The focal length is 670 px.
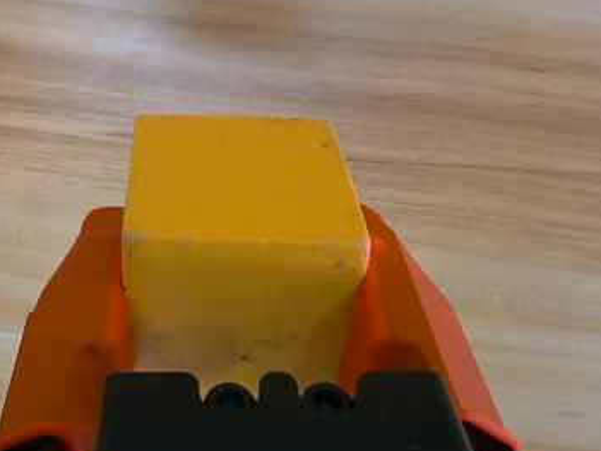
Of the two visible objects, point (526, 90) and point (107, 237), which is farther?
point (526, 90)

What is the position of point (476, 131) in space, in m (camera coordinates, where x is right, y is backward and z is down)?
(0.060, -0.240, -0.033)

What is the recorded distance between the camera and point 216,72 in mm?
218

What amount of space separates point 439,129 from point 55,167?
0.135 meters

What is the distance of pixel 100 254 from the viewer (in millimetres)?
126

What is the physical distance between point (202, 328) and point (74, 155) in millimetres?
125

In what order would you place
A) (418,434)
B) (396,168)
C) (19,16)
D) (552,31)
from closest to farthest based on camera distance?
(418,434), (19,16), (552,31), (396,168)

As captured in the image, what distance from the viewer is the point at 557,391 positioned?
1.017 ft

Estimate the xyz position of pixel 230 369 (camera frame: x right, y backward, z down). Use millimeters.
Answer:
(-14, -135, 29)

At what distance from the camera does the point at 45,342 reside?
10.3 centimetres

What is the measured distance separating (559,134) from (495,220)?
3.8cm

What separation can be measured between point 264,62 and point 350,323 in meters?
0.115

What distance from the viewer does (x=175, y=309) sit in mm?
124

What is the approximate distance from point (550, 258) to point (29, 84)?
0.202 meters

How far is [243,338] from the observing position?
0.428ft

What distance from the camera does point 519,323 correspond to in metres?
0.287

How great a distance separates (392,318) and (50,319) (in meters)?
0.057

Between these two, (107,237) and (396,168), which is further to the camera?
(396,168)

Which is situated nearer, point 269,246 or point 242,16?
point 269,246

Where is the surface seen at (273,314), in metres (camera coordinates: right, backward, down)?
(-0.005, -0.128, 0.017)

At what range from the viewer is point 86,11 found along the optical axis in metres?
0.203

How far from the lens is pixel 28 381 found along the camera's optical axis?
0.096 metres

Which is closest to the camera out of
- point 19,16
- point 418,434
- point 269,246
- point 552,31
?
point 418,434
